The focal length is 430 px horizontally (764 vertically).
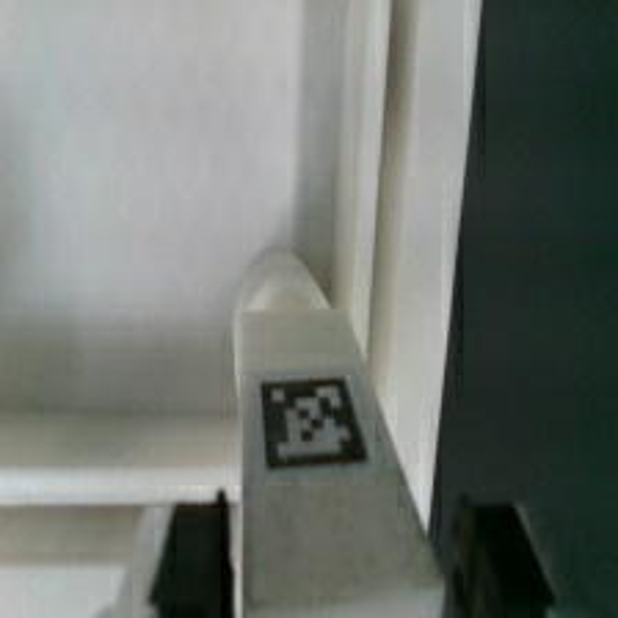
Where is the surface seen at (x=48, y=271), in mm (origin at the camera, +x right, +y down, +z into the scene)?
(-86, -6, 143)

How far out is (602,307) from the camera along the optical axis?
19.2 cm

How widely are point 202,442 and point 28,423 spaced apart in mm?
56

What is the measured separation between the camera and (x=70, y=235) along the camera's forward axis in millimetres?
143

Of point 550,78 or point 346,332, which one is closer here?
point 346,332

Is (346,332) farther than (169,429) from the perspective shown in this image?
No

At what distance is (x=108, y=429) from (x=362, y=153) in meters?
0.098

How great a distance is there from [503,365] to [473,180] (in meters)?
0.047

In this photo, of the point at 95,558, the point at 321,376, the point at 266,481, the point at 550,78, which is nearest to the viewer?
the point at 266,481

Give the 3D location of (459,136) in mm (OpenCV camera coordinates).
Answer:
(46, -30, 137)

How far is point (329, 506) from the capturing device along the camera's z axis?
75mm

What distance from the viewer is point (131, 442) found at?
5.56 inches

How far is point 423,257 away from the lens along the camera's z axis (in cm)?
14.0

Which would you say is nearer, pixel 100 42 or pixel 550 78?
pixel 100 42

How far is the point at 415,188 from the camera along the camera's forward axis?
13.7cm

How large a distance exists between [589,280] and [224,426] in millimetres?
157

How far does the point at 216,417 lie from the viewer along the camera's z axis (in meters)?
0.158

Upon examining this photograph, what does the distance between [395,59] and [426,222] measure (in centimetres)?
3.1

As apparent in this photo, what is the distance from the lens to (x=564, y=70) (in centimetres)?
17.4

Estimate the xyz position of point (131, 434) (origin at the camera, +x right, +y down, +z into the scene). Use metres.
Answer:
(-0.060, 0.024, 0.144)

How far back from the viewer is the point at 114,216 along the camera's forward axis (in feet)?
0.475

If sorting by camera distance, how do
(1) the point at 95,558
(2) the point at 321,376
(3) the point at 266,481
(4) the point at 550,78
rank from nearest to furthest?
1. (3) the point at 266,481
2. (2) the point at 321,376
3. (1) the point at 95,558
4. (4) the point at 550,78

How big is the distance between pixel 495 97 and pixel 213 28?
107 mm
